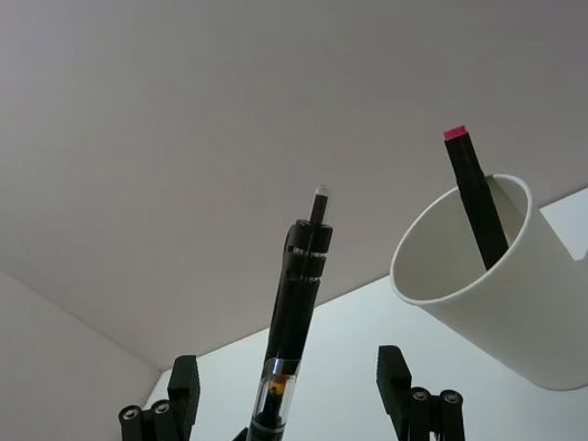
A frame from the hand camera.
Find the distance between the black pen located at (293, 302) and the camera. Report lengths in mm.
The range from the camera to the black pen located at (293, 302) is 142 millimeters.
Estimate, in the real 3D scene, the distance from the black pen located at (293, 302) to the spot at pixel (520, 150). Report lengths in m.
The direct distance between the black pen located at (293, 302) and the spot at pixel (520, 150) works out to 0.280 meters.
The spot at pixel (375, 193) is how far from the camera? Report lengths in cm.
The spot at pixel (375, 193) sits 41.2 centimeters from the camera.
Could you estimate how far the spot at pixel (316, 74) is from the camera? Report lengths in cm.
The camera sees the spot at pixel (316, 74) at a depth of 34.4 centimeters.
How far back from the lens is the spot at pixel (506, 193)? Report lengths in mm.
The spot at pixel (506, 193) is at a depth of 243 millimeters.
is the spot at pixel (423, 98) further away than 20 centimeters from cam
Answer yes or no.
yes
